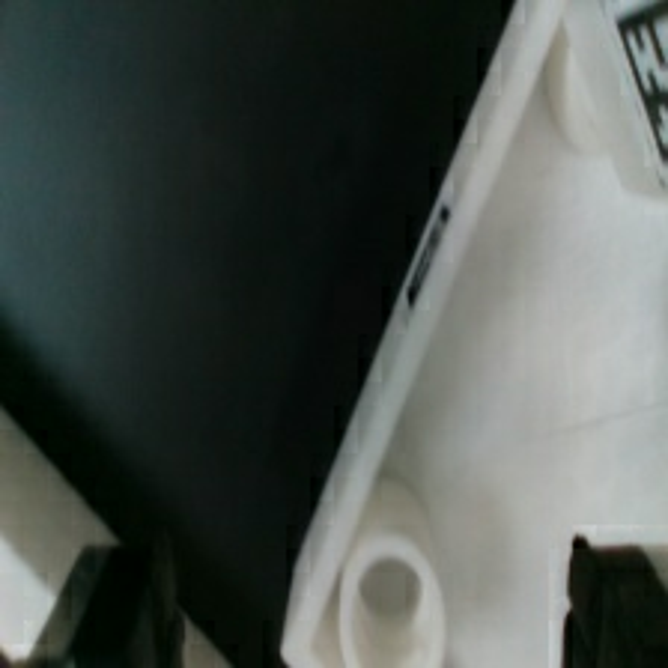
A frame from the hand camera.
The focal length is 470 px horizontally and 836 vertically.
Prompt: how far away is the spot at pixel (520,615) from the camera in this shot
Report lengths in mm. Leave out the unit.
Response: 173

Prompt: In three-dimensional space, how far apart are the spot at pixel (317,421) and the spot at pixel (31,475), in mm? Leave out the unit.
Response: 105

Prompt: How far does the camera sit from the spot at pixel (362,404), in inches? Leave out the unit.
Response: 6.4

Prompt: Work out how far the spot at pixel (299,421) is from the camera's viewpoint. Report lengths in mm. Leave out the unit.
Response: 172

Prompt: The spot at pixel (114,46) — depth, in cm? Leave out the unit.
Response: 16.2

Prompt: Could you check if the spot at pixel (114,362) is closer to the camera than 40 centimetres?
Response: Yes

